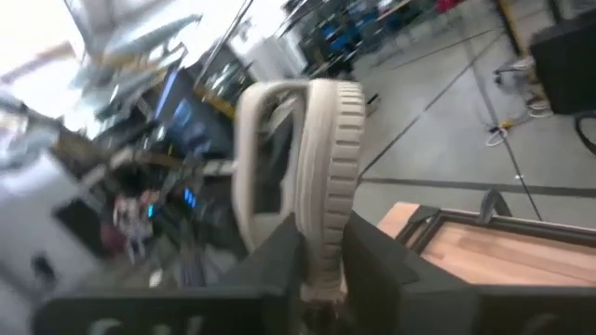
Measure the straight-line distance from the spot at pixel 15,112 to the spot at pixel 132,86. Report lengths in m. Round it.
The straight-line distance between the spot at pixel 15,112 and the spot at pixel 132,86 is 1.3 m.
Give me the range from the camera to the spot at pixel 15,112. Report lengths in m. Round it.
The depth of the spot at pixel 15,112 is 3.5 m.
How far is the spot at pixel 487,30 from me, looking through this camera (m)? Round it.
The spot at pixel 487,30 is at a depth of 4.0 m.
Tell me which of the spot at pixel 334,14 and the spot at pixel 526,101 is more distant from the lens.
Comparing how far the spot at pixel 334,14 and the spot at pixel 526,101 are from the camera, the farther is the spot at pixel 334,14.
